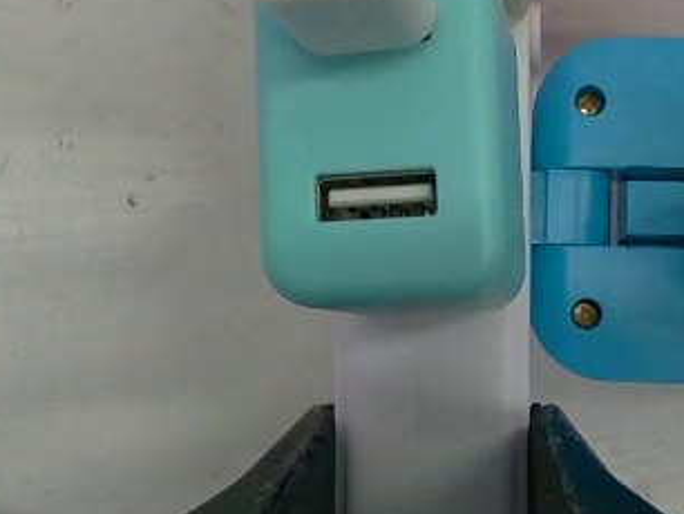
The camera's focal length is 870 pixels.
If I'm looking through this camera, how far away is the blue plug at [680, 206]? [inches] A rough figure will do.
6 inches
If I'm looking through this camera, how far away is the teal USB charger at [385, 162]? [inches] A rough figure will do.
4 inches
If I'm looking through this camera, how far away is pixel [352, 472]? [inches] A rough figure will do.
5 inches
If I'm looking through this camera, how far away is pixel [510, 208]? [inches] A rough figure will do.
4 inches
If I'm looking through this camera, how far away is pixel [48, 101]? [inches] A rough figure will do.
8 inches
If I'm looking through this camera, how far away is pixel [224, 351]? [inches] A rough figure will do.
8 inches
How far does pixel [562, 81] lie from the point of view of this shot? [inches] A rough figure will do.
6 inches
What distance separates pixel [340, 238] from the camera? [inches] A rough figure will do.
4 inches
